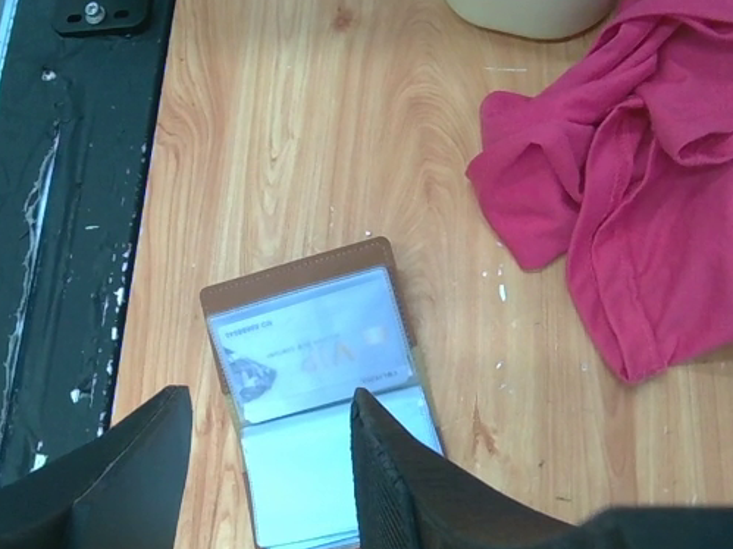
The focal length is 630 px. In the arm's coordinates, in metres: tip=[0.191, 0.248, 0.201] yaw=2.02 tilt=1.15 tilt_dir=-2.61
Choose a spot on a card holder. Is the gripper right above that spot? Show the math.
Card holder: pixel (362, 257)
Where the gripper would land: (344, 454)
Error right in the picture ≈ 0.016 m
Error up in the picture ≈ 0.092 m
Picture right, in the arm's axes = (cos(yaw), sin(yaw)) = (cos(2.02), sin(2.02)) = (-0.434, 0.901)
Picture up, in the arm's axes = (-sin(yaw), cos(yaw)) = (-0.901, -0.434)
Move = error right · picture right + error up · picture up = 0.016 · (-0.434, 0.901) + 0.092 · (-0.901, -0.434) = (-0.090, -0.026) m
Goal = tip + move = (0.191, 0.248) + (-0.090, -0.026) = (0.101, 0.222) m
Length of the move = √((-0.090)² + (-0.026)²) = 0.094 m
Lined up (within 0.02 m)? 0.094 ≥ 0.02, so no
